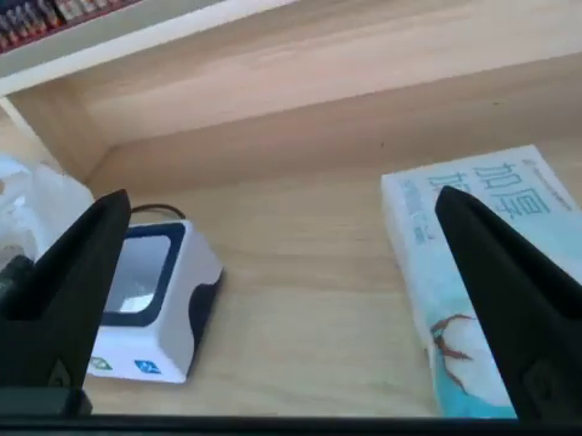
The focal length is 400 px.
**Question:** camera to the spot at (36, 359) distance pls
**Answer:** 0.067 m

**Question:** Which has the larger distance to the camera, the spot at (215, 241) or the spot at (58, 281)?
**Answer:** the spot at (215, 241)

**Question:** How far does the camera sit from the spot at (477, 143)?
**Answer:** 0.399 m

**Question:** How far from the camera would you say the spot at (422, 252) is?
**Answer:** 0.238 m

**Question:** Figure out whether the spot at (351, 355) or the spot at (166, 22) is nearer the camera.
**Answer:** the spot at (351, 355)

